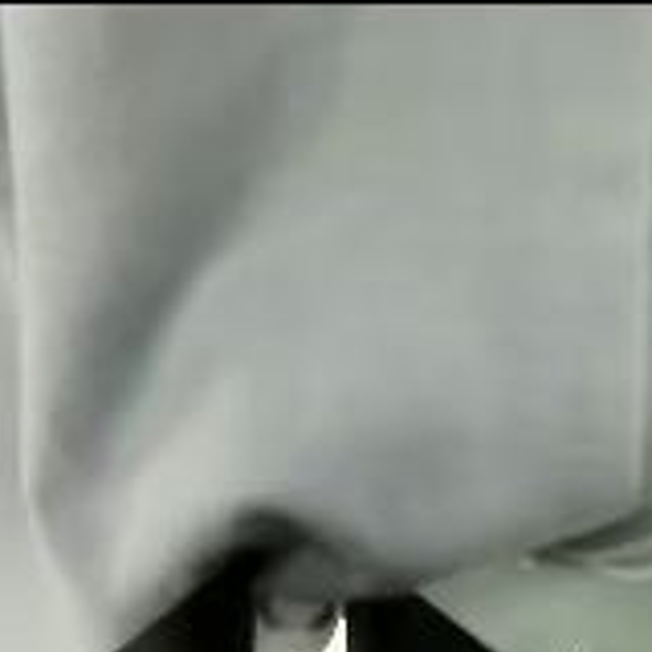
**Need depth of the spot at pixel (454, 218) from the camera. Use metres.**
0.131 m

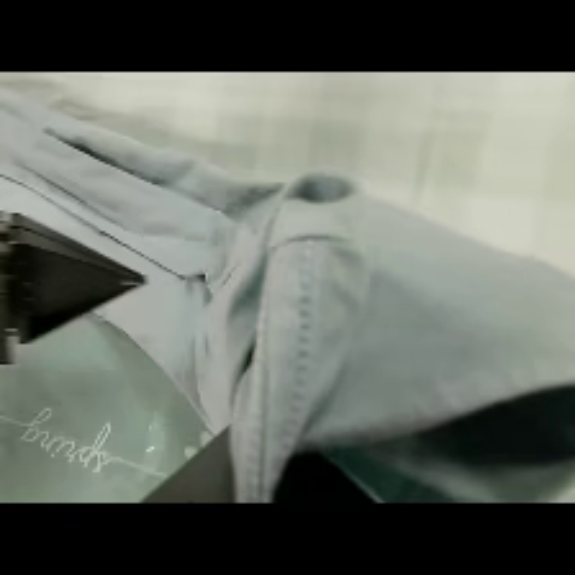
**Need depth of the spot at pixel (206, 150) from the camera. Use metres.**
0.448 m

